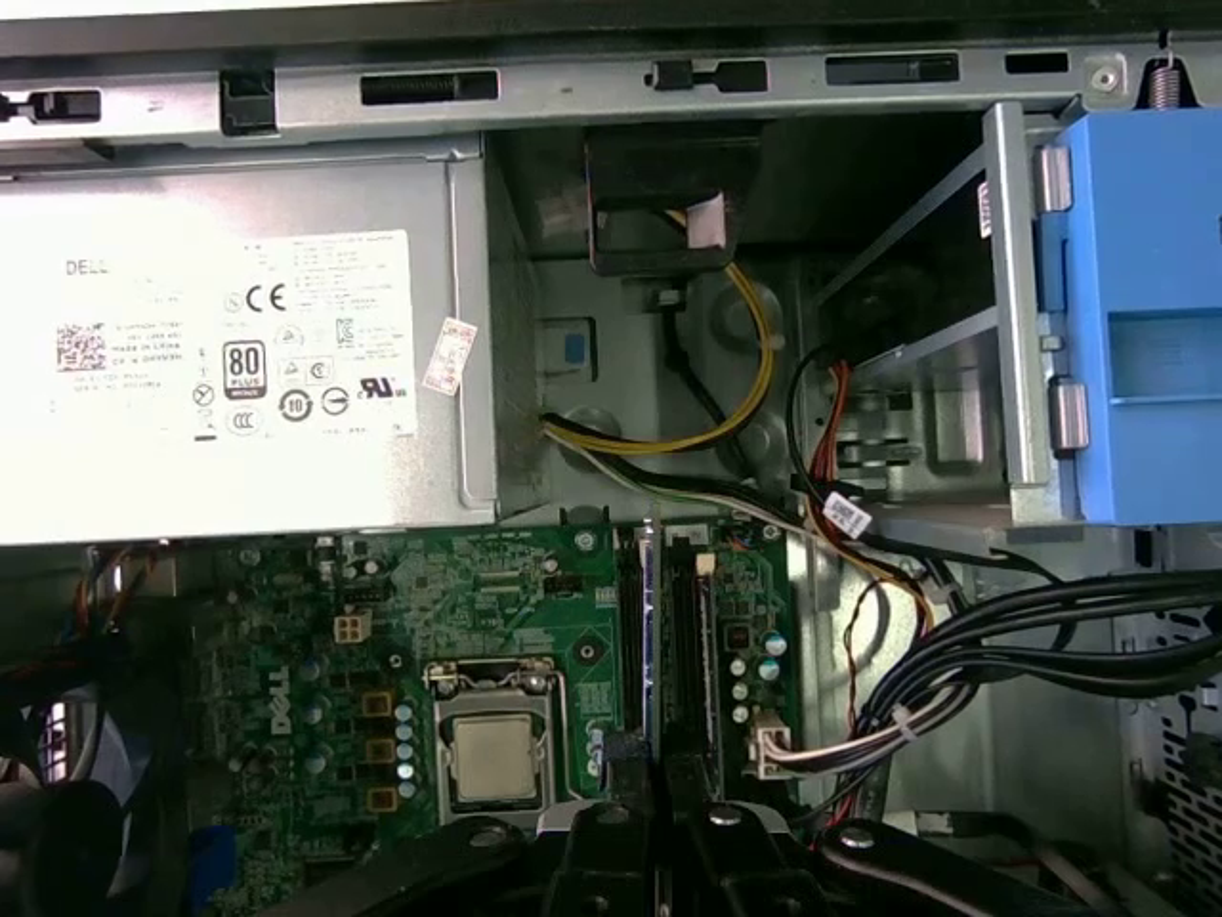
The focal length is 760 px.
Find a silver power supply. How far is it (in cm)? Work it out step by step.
Pixel: (230, 342)
Endpoints: (254, 152), (270, 532)
Apparent size = √((270 − 254)² + (532 − 152)²) = 380 px
Physical size ≈ 7.9 cm
Depth = focal length × physical size ÷ apparent size = 760 × 7.9 ÷ 380 = 15.8 cm
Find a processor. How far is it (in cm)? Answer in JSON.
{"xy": [495, 757], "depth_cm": 28.8}
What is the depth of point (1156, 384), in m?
0.15
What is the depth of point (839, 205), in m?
0.23
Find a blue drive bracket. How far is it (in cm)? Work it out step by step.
Pixel: (1146, 327)
Endpoints: (1131, 113), (1131, 524)
Apparent size = 524 − 113 = 411 px
Physical size ≈ 8.0 cm
Depth = focal length × physical size ÷ apparent size = 760 × 8.0 ÷ 411 = 14.8 cm
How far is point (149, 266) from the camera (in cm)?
15.6
